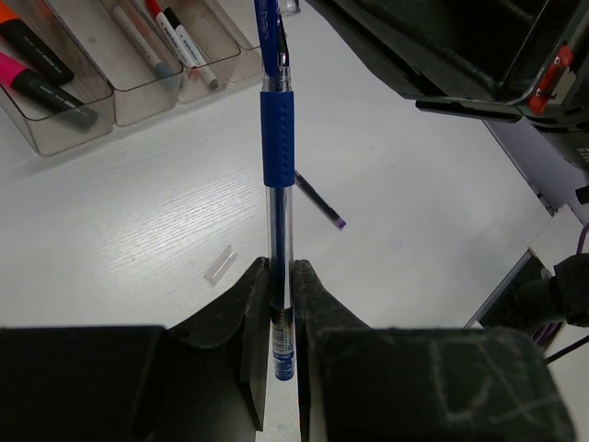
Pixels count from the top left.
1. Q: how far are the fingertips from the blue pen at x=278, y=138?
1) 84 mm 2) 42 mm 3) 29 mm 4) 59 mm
4)
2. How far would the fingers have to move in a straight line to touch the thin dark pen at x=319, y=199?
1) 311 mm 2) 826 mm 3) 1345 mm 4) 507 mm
1)
